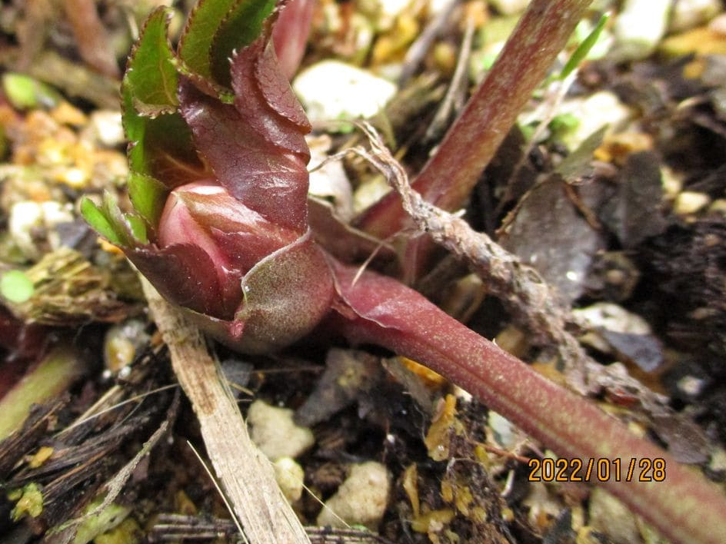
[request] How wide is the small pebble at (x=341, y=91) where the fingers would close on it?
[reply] 0.7 cm
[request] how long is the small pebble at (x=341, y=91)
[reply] 1.2 cm
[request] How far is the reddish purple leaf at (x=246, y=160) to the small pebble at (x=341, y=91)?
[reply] 3.1 cm
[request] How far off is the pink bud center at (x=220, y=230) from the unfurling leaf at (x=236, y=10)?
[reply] 1.7 cm
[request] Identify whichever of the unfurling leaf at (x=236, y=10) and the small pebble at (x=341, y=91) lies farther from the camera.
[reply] The small pebble
